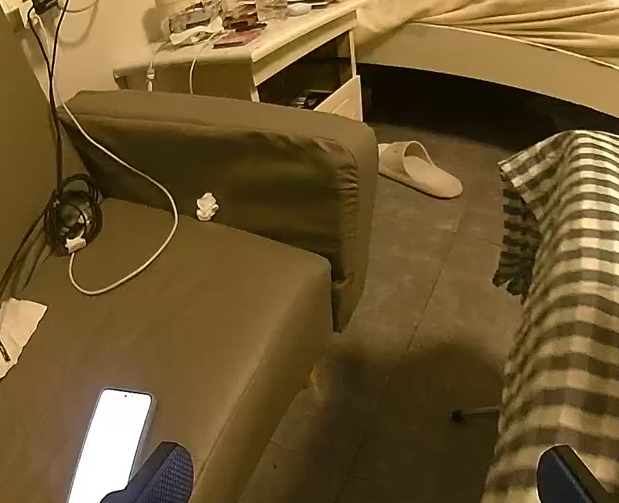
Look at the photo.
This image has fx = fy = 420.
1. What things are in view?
A sofa, a phone, cables, crumpled tissue, a slipper, a checked cloth, a side table and a bed.
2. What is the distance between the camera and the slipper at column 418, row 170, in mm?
1072 millimetres or so.
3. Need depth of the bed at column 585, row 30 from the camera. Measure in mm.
Depth: 766 millimetres.
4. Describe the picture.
A dimly lit room is seen from above, with a phone and cables on a sofa, a checked cloth to the right, and a bed and a cluttered side table at the back.
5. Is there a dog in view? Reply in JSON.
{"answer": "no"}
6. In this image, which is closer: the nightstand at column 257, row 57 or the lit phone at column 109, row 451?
The lit phone.
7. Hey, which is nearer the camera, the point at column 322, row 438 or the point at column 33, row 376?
Closer: the point at column 33, row 376
